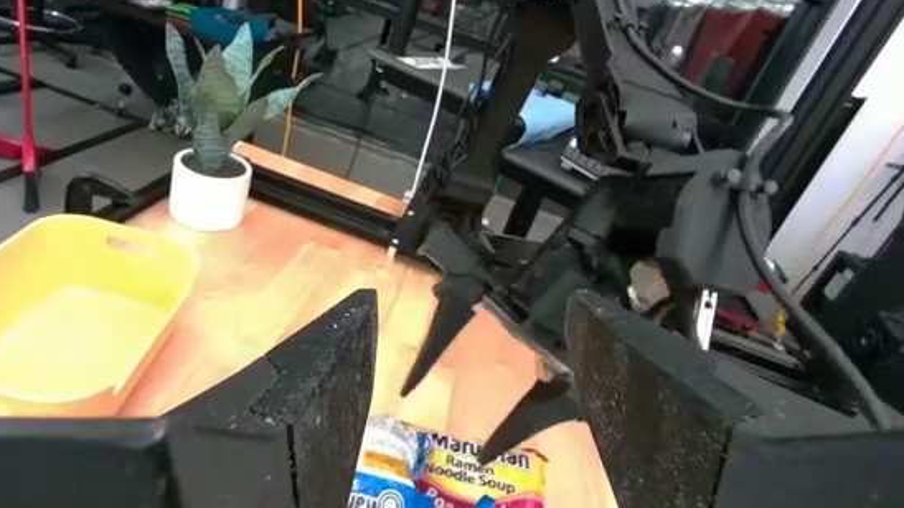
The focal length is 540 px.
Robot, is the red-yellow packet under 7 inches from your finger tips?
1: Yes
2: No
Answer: 2: No
